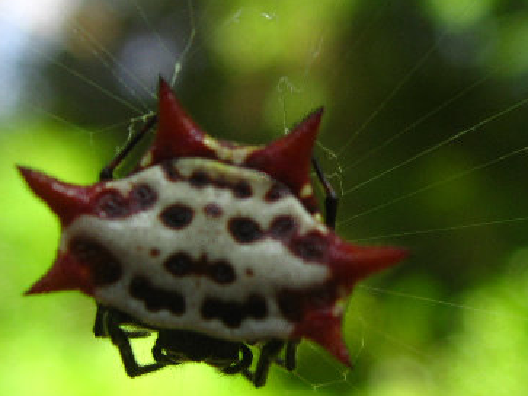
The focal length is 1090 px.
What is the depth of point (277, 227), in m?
0.03
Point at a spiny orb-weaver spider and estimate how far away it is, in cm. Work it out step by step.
Pixel: (210, 248)
Opposite edges: (29, 187), (396, 262)
Size in the image = sqrt((396 - 29)^2 + (262 - 187)^2) = 375 px
Real size: about 1.1 cm
Distance = focal length * real size / size in the image = 1090 * 1.1 / 375 = 3.2 cm
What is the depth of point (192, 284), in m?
0.03
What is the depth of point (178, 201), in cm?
3.2
